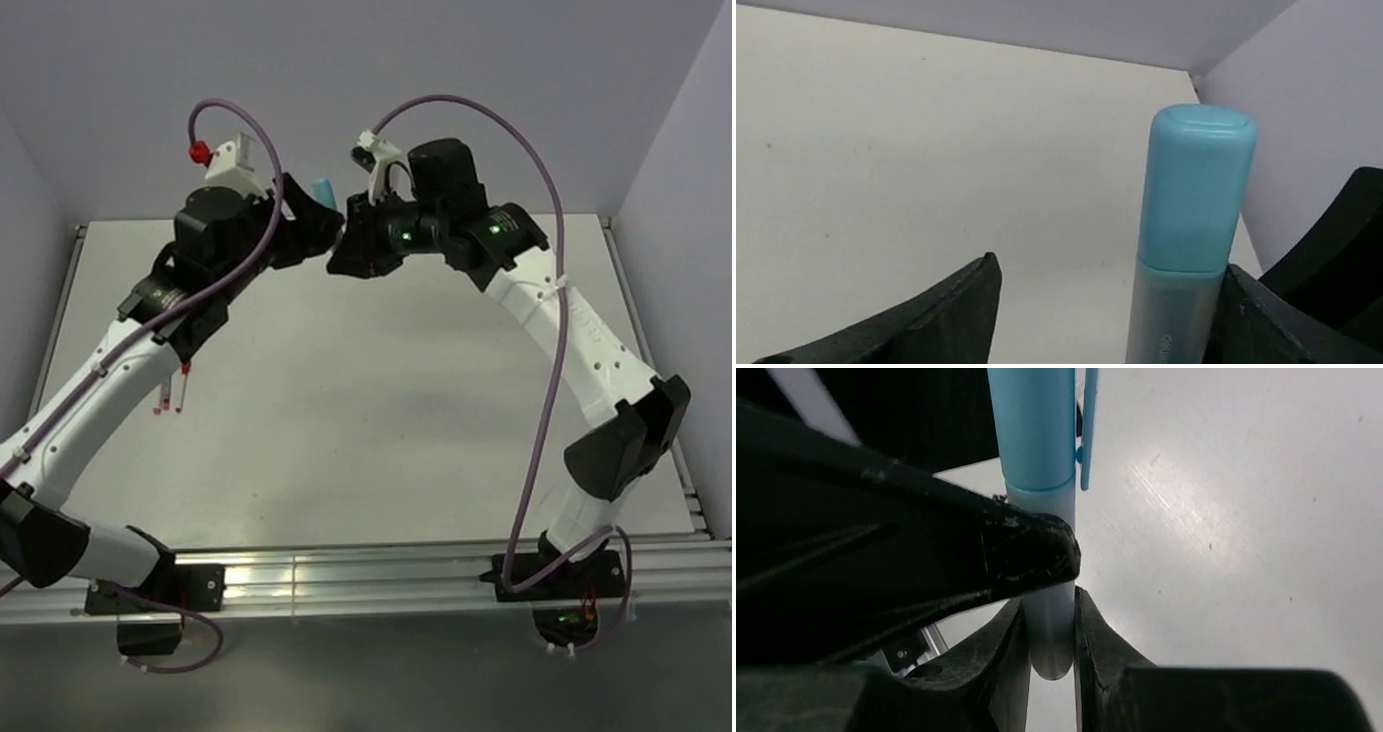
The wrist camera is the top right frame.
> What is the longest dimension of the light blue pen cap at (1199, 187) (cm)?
I'd put the light blue pen cap at (1199, 187) at 4.1 centimeters.
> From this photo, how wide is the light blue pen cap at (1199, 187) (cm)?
I'd put it at 2.3 centimeters.
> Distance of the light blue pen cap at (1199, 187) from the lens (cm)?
Roughly 11.9 centimeters.
